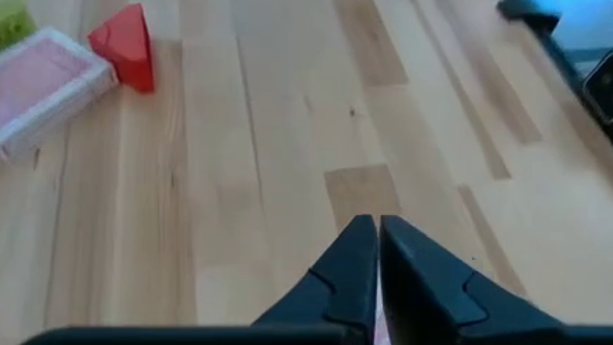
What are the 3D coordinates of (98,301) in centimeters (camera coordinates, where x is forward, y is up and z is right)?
(25.4, -6.9, -11.1)

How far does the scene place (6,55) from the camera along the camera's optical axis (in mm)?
327

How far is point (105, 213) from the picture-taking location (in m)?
0.28

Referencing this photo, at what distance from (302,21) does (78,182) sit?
0.22 meters

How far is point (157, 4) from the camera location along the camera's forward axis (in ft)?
1.30

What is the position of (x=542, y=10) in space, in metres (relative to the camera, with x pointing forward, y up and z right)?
(0.419, 0.159, 0.231)

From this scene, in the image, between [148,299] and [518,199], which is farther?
[518,199]

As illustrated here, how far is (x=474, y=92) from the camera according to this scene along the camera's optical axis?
36.2cm

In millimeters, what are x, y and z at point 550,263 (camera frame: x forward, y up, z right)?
(278, -58, 156)

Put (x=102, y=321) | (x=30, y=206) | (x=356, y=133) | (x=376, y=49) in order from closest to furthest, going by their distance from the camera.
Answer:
(x=102, y=321) < (x=30, y=206) < (x=356, y=133) < (x=376, y=49)

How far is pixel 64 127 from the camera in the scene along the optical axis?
318 mm

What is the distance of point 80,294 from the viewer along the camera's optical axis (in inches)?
10.05

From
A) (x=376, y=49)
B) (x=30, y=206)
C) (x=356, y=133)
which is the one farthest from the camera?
(x=376, y=49)

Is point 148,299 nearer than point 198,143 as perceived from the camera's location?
Yes

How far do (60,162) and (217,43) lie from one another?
14.9 cm

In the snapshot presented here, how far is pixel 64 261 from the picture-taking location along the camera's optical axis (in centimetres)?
26.5

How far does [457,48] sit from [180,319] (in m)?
0.31

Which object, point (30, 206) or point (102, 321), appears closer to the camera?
point (102, 321)

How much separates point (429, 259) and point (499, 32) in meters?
0.39

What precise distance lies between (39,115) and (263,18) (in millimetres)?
190

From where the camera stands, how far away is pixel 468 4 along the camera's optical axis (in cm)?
43.0

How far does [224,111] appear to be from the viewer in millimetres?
335

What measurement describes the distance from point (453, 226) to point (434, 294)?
237 mm
